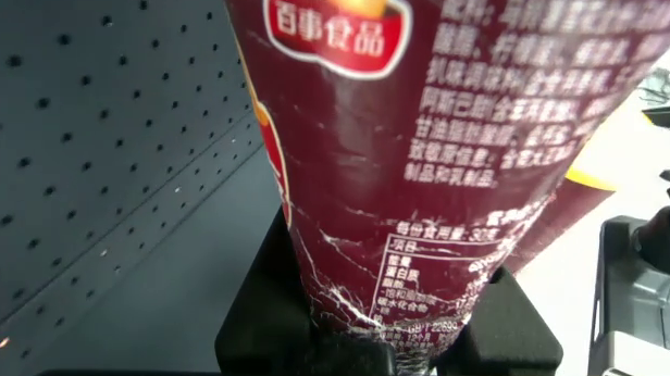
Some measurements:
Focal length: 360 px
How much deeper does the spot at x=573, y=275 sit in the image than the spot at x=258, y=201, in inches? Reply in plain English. By about 5 inches.
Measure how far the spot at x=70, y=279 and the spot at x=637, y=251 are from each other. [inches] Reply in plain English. Straight line: 24 inches.
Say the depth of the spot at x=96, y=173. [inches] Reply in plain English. It's roughly 9 inches from the lens.
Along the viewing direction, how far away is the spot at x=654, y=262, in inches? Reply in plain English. 17 inches, roughly.
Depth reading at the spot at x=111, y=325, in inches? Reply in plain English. Looks like 11 inches.
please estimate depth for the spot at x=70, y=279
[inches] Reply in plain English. I'd estimate 10 inches.
